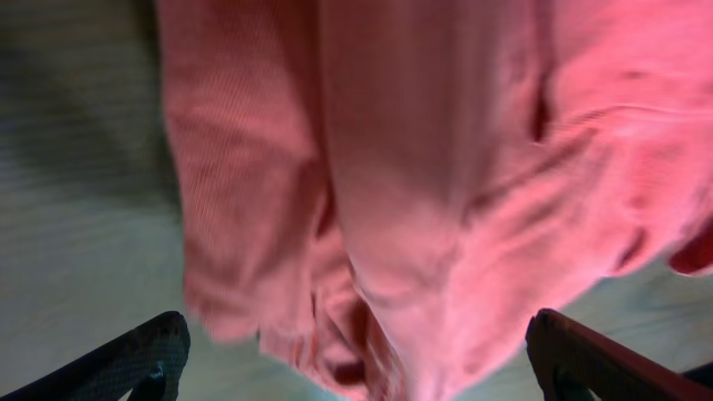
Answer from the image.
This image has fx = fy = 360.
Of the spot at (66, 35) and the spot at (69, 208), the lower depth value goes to the spot at (66, 35).
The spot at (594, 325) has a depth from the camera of 24cm.
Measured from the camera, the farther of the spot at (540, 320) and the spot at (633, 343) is the spot at (633, 343).
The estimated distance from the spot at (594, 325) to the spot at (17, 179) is 30cm.
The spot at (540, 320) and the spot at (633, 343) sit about 25cm from each other.
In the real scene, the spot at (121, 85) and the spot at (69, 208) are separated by 4cm, point to point.
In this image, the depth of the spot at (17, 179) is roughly 9cm.
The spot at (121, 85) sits 9cm from the camera.
